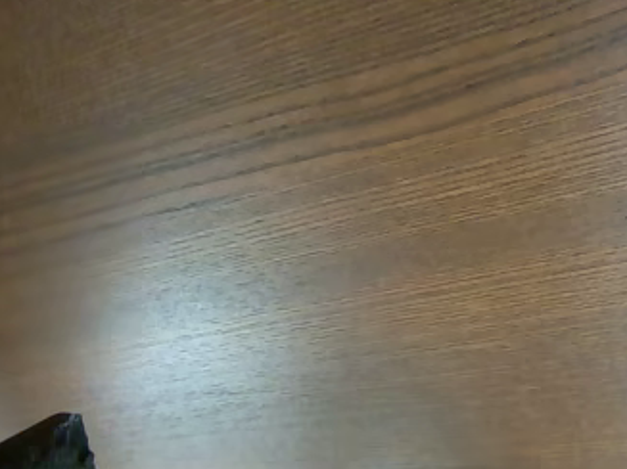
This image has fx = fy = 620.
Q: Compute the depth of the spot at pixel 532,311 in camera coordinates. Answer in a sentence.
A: The z-distance from the camera to the spot at pixel 532,311 is 25.8 cm.
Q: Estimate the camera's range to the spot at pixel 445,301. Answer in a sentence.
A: The spot at pixel 445,301 sits 26.8 cm from the camera.
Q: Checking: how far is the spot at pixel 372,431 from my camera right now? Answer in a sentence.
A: Seen from the camera, the spot at pixel 372,431 lies at a depth of 32.5 cm.
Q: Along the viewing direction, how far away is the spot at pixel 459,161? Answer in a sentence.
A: Relative to the camera, the spot at pixel 459,161 sits at a depth of 23.3 cm.
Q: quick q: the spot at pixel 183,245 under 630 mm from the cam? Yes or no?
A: yes
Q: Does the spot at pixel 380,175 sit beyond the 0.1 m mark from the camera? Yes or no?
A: yes
